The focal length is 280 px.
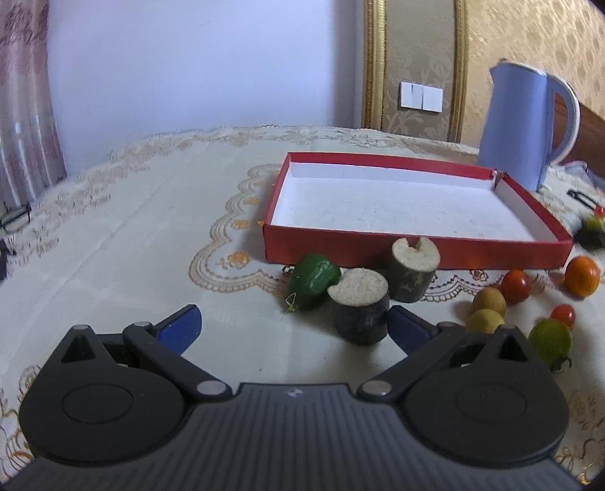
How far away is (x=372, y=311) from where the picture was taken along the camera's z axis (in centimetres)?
13.9

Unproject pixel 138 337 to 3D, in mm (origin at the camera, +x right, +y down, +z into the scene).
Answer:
(-54, 33, 81)

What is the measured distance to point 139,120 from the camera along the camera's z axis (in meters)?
0.839

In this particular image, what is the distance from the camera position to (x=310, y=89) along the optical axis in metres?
0.860

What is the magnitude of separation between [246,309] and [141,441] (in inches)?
5.42

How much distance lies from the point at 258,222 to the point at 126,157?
439mm

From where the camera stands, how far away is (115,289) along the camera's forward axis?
18.4 cm

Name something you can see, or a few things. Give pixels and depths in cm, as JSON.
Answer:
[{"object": "counter", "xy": [151, 234], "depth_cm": 25.0}, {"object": "green pepper", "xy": [313, 279], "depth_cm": 16.7}]

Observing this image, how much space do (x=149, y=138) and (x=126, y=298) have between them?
1.990 feet

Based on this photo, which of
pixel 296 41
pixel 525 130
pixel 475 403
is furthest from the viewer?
pixel 296 41

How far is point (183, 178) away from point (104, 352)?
345mm

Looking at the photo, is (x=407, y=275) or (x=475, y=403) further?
(x=407, y=275)

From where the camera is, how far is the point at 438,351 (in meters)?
0.074

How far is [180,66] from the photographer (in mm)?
767

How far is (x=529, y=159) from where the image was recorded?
353 millimetres

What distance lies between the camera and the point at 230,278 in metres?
0.200

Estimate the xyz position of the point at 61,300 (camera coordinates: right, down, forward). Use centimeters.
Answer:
(-19.4, 4.9, 16.7)

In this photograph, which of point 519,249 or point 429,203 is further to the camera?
point 429,203
